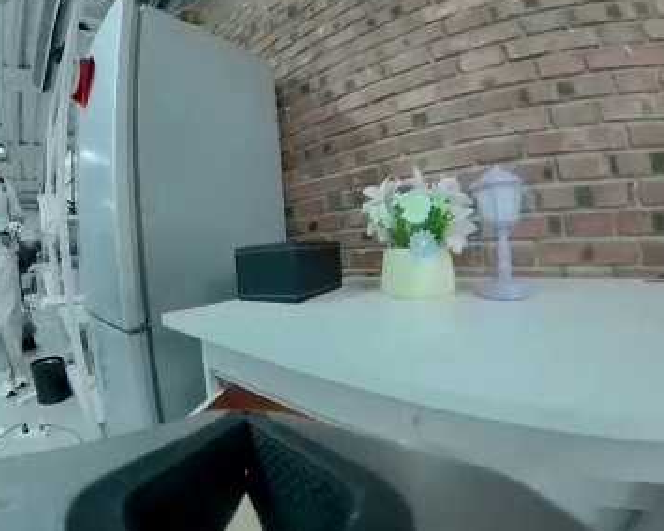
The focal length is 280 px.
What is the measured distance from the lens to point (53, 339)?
4.114ft

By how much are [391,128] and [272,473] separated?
85.0cm

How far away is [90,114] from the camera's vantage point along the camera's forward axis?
1.736ft

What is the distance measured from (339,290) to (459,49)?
69.2 cm

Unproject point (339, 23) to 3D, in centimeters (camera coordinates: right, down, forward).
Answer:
(7.6, -79.7, 80.6)

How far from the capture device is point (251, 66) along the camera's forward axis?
0.802 meters

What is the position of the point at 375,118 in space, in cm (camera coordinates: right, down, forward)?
(13.9, -42.0, 79.9)

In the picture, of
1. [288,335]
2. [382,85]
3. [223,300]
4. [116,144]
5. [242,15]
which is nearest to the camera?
[288,335]

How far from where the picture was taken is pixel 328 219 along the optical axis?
918 millimetres

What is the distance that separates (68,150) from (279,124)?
2.657 feet

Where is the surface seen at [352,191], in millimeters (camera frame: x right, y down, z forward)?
(66, -221, 865)

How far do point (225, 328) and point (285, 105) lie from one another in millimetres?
927

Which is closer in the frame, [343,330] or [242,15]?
[343,330]

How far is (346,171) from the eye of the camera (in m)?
0.867

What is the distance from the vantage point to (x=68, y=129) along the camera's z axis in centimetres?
69.5

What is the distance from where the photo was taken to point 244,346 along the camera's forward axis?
26.0cm

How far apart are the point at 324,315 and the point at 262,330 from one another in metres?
0.095

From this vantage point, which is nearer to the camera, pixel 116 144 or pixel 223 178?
pixel 116 144

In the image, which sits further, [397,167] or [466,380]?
[397,167]

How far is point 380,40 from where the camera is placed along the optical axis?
751mm

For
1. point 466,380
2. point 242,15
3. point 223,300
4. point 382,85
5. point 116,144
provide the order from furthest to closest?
point 242,15 → point 382,85 → point 223,300 → point 116,144 → point 466,380

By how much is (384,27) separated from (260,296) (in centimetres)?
86.1

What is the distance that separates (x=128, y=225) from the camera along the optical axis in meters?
0.473
